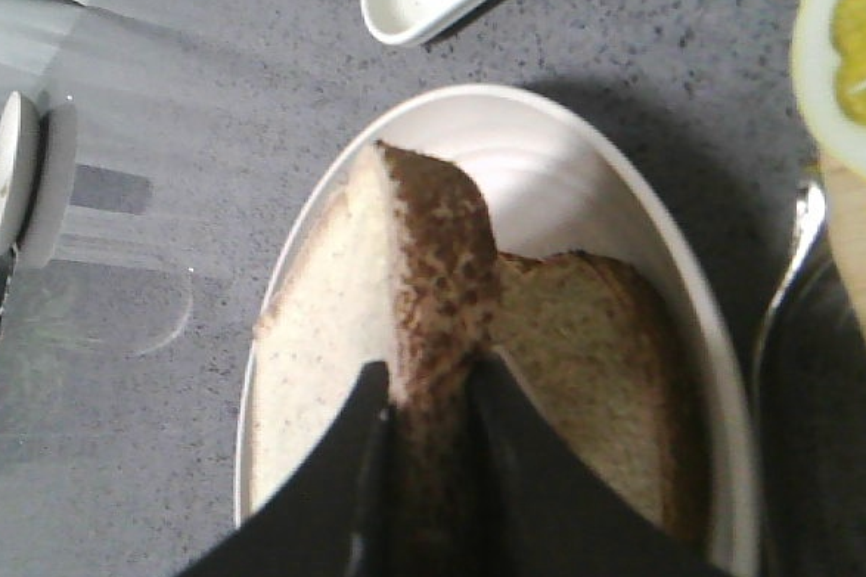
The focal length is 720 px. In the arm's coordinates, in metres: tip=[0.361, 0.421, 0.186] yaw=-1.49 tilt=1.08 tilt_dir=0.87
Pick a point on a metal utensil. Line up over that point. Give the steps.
Metal utensil: at (792, 261)
Spot straight below the gripper: (617, 417)
Error right in the picture ~ 0.028 m
Error up in the picture ~ 0.028 m
Picture right, in the arm's axes = (cos(yaw), sin(yaw)) = (cos(-1.49), sin(-1.49)) = (0.081, -0.997)
Picture up, in the arm's axes = (-sin(yaw), cos(yaw)) = (0.997, 0.081)
Move = error right * picture right + error up * picture up = 0.028 * (0.081, -0.997) + 0.028 * (0.997, 0.081) = (0.030, -0.026) m
Target = tip + move = (0.361, 0.421) + (0.030, -0.026) = (0.391, 0.395) m
Length of the move = sqrt(0.030**2 + (-0.026)**2) = 0.040 m
Lined up already (within 0.02 m)? 0.040 >= 0.02, so no
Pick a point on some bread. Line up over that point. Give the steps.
Bread: at (328, 306)
Spot straight below the gripper: (617, 417)
Error right in the picture ~ -0.034 m
Error up in the picture ~ 0.023 m
Picture right, in the arm's axes = (cos(yaw), sin(yaw)) = (cos(-1.49), sin(-1.49)) = (0.081, -0.997)
Picture up, in the arm's axes = (-sin(yaw), cos(yaw)) = (0.997, 0.081)
Move = error right * picture right + error up * picture up = -0.034 * (0.081, -0.997) + 0.023 * (0.997, 0.081) = (0.020, 0.036) m
Target = tip + move = (0.361, 0.421) + (0.020, 0.036) = (0.381, 0.457) m
Length of the move = sqrt(0.020**2 + 0.036**2) = 0.041 m
Lined up already (within 0.02 m)? 0.041 >= 0.02, so no
